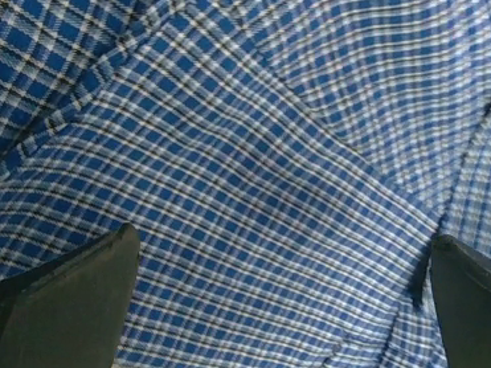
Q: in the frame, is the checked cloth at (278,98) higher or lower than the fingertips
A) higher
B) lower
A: A
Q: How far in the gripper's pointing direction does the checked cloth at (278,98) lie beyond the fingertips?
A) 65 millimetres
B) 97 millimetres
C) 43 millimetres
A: C
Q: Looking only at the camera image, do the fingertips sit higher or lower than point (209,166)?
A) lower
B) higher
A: A
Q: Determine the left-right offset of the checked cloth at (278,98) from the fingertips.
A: left: 2 millimetres
